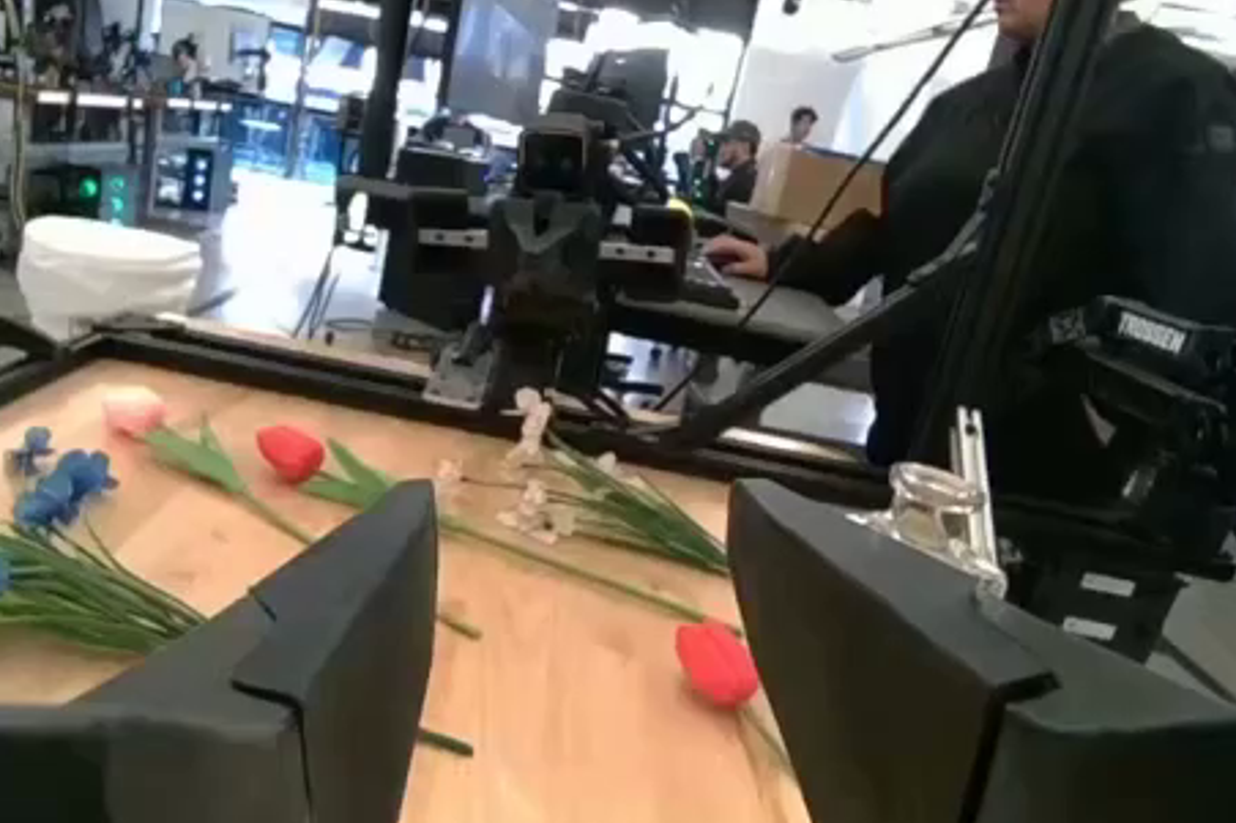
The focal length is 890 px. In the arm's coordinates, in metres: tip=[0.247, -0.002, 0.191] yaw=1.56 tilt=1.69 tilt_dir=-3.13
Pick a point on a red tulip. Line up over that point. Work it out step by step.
Red tulip: pixel (717, 663)
Going straight down, the gripper lands: below the image
Error right in the image ≈ 0.130 m
Error up in the image ≈ 0.291 m
Image right, in the arm's axes = (cos(yaw), sin(yaw)) = (cos(1.56), sin(1.56)) = (0.011, 1.000)
Image up, in the arm's axes = (-sin(yaw), cos(yaw)) = (-1.000, 0.011)
Move = error right × image right + error up × image up = 0.130 × (0.011, 1.000) + 0.291 × (-1.000, 0.011) = (-0.290, 0.133) m
Goal = tip + move = (0.247, -0.002) + (-0.290, 0.133) = (-0.043, 0.131) m
Length of the move = √((-0.290)² + 0.133²) = 0.319 m
Already lined up (within 0.02 m)? 0.319 ≥ 0.02, so no
